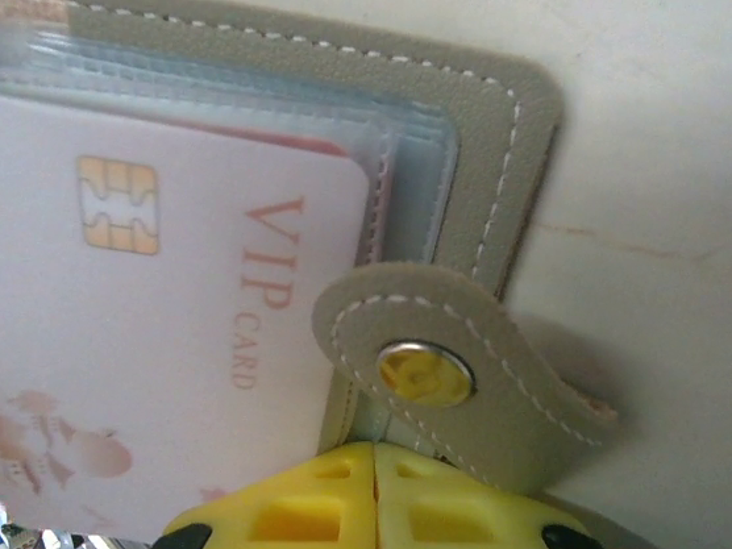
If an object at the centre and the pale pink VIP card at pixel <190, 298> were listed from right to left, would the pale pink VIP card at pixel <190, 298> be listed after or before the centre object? After.
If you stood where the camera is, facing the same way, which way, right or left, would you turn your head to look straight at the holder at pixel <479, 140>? Right.
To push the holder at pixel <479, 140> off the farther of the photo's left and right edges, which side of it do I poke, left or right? Right.
